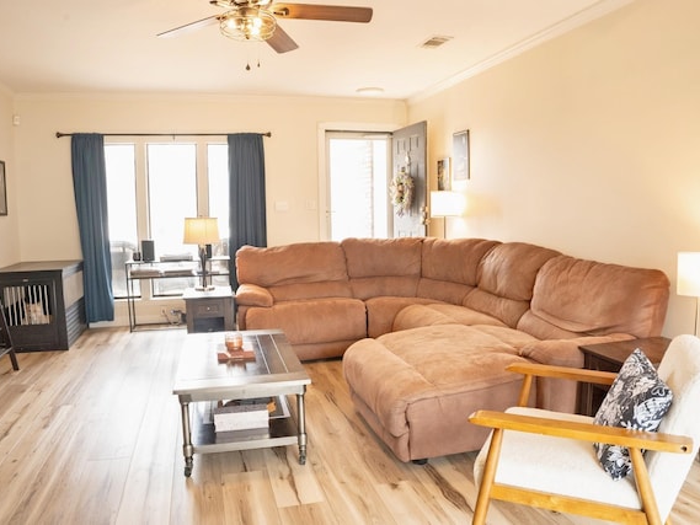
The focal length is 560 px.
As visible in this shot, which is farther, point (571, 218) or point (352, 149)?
point (352, 149)

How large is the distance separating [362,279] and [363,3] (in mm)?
2536

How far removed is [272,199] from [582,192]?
3.65m

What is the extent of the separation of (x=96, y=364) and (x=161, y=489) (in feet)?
8.02

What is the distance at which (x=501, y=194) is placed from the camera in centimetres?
476

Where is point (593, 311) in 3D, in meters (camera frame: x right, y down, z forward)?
(1.38, 0.28, 3.13)

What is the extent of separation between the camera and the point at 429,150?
241 inches

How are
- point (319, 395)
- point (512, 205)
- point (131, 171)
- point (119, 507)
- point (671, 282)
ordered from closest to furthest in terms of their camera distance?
point (119, 507), point (671, 282), point (319, 395), point (512, 205), point (131, 171)

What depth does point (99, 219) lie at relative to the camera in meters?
5.97

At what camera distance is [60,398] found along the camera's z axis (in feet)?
12.5

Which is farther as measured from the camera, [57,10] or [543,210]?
[543,210]

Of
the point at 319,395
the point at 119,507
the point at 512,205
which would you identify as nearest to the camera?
the point at 119,507

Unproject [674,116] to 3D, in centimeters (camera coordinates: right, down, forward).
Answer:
(177, -80, 299)

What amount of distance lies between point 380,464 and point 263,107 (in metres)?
4.65

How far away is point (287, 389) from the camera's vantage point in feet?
8.75

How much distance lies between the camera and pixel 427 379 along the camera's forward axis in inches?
107

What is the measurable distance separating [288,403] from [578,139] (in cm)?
259

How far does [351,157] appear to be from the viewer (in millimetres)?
6791

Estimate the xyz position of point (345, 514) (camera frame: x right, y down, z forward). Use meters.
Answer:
(-0.02, 1.05, 2.32)

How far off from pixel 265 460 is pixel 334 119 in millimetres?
4557

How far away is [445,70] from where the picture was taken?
514 cm

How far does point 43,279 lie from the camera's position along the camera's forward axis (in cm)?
507
